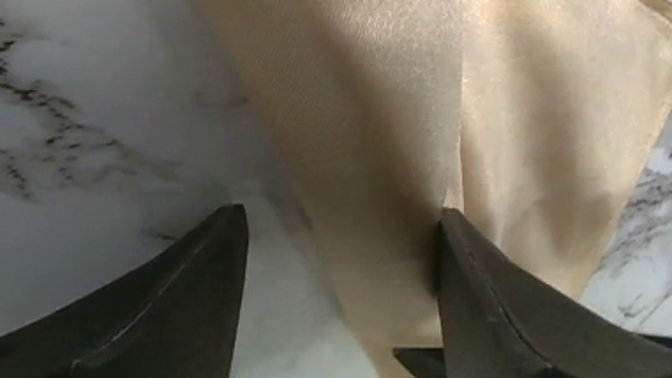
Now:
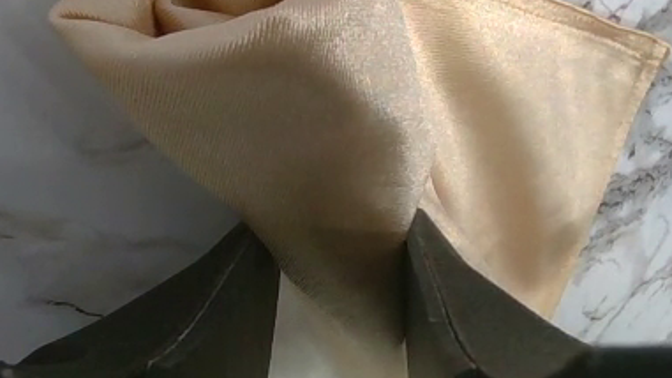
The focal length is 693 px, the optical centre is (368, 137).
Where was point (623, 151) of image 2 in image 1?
[664, 145]
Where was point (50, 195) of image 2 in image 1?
[169, 139]
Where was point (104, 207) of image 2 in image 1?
[211, 155]
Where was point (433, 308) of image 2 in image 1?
on the gripper
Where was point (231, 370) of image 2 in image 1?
on the gripper
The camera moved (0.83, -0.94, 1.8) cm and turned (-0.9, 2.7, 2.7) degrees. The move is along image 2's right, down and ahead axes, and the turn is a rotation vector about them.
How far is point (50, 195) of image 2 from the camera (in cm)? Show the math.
In image 1: (169, 139)
Lens distortion: small
Without the rotation = (169, 139) rotated by (0.9, -2.7, -2.7) degrees = (133, 138)
Disparity in x = 133 − 50 = 83 px
Pixels from centre = 133 − 368 = -235 px
Depth = (focal length × move right − pixels from centre × move ahead) ÷ disparity = (693 × 0.83 − (-235) × 1.8) ÷ 83 = (575.19 − (-423)) ÷ 83 = 998.19 ÷ 83 = 12.0 cm
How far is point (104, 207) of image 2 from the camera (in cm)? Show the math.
In image 1: (211, 155)
Lens distortion: small
Without the rotation = (211, 155) rotated by (0.9, -2.7, -2.7) degrees = (177, 152)
Disparity in x = 177 − 104 = 73 px
Pixels from centre = 177 − 368 = -191 px
Depth = (focal length × move right − pixels from centre × move ahead) ÷ disparity = (693 × 0.83 − (-191) × 1.8) ÷ 73 = (575.19 − (-343.8)) ÷ 73 = 918.99 ÷ 73 = 12.6 cm
